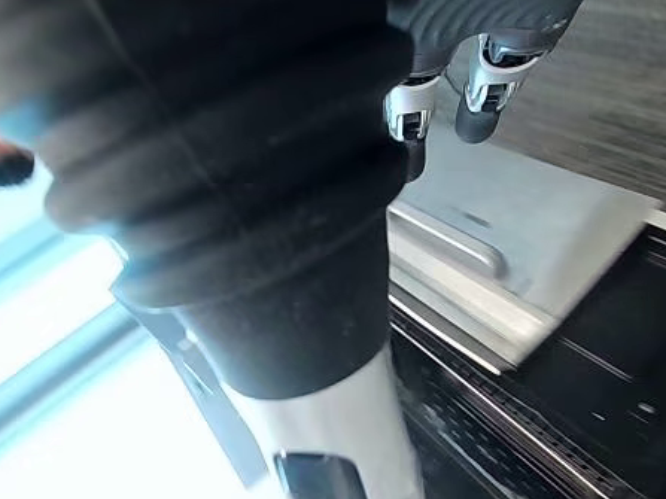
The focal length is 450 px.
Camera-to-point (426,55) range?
10.7 centimetres.

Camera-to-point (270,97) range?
5.4 centimetres.

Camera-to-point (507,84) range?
17.6 centimetres.

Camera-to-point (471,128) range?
22.1 centimetres.

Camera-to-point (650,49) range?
74.5 centimetres.

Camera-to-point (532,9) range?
10.6 centimetres.

